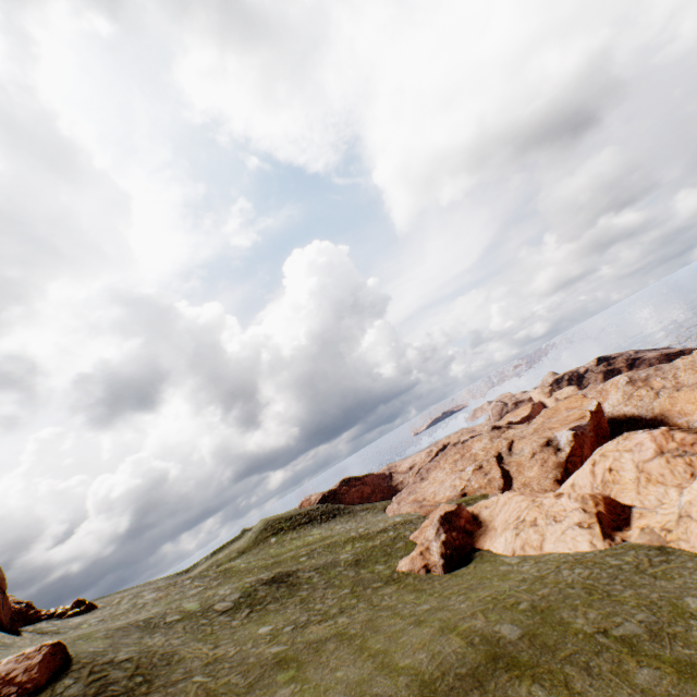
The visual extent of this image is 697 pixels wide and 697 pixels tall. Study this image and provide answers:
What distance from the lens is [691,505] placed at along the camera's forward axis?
18.9 meters

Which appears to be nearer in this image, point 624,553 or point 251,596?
point 624,553

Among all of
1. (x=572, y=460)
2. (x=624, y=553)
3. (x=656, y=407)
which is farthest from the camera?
(x=656, y=407)

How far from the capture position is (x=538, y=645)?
42.2ft

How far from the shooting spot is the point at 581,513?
2373cm

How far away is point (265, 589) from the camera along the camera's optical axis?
27.5 m

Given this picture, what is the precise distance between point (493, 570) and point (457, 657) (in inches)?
466

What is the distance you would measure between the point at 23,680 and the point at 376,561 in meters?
23.6

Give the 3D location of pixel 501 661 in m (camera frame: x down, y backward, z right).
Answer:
(11.24, -12.51, 5.49)

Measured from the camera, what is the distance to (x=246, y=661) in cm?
1753

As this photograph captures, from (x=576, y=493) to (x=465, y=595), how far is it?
12059 mm

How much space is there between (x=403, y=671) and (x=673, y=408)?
208 ft

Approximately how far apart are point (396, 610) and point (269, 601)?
10.7 metres

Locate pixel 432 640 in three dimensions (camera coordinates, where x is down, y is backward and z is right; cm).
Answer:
(1225, -1460, 354)

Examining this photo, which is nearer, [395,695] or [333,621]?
[395,695]

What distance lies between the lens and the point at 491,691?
11.4 metres

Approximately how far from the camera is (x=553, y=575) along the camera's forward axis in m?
18.4

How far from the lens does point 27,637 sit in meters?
25.6

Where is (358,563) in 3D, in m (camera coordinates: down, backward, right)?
(19.50, -31.59, 0.94)

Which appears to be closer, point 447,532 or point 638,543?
point 638,543

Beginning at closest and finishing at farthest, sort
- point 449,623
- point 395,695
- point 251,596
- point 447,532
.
point 395,695 < point 449,623 < point 251,596 < point 447,532

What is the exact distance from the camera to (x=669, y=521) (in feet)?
65.0

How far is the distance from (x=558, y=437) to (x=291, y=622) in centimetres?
4054
